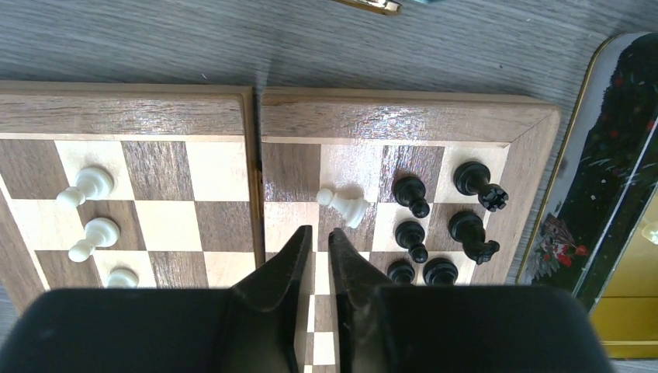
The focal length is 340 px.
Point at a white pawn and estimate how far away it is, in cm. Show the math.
Location: (352, 207)
Edges: (325, 188), (362, 218)
Size in pixels = √((362 − 325)² + (218 − 188)²) = 48 px
True size ≈ 2.4 cm
Distance from the camera = focal length × true size ÷ size in pixels = 340 × 2.4 ÷ 48 = 17.0 cm
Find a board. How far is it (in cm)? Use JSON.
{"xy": [154, 132], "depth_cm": 15.1}
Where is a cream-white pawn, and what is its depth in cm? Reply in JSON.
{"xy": [92, 188], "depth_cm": 15.3}
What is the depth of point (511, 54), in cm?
16.9
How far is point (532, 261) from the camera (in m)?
0.216
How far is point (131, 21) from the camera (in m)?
0.155
